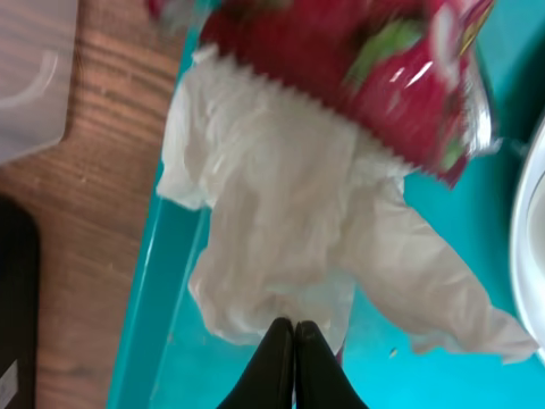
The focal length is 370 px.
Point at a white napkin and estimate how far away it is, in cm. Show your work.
Location: (318, 231)
Opposite edges: (164, 163), (524, 358)
Span in the image = √((524 − 164)² + (358 − 163)²) = 409 px
True span ≈ 12.1 cm
Distance from the camera = focal length × true span ÷ span in the image = 370 × 12.1 ÷ 409 = 10.9 cm
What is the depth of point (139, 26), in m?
0.13
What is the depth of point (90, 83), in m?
0.14
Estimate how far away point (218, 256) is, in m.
0.11
